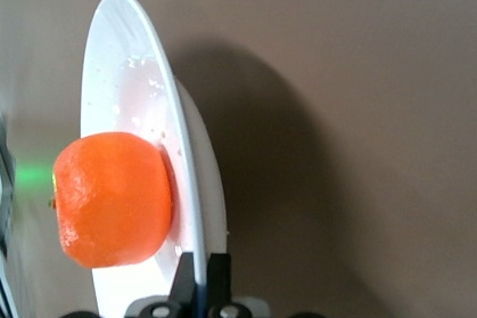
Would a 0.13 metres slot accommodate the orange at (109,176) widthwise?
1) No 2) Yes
2) Yes
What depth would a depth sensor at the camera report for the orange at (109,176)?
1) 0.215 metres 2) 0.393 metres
1) 0.215 metres
